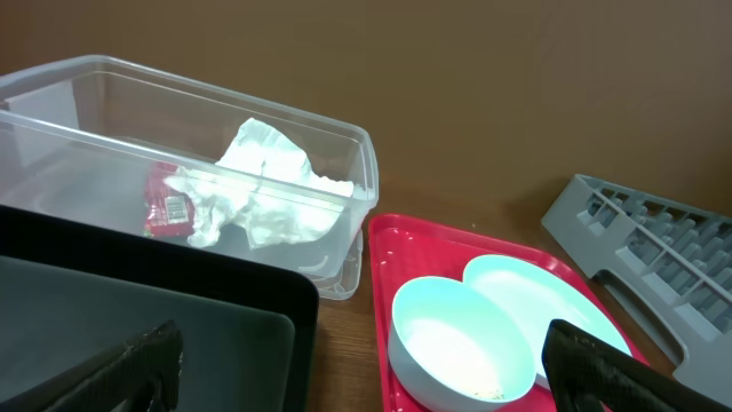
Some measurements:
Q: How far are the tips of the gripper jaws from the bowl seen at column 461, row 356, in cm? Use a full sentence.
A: The distance separating the bowl seen at column 461, row 356 from the fingertips is 26.6 cm.
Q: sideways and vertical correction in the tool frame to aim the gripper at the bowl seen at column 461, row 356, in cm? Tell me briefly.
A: Shift 8.5 cm right and 19.1 cm down.
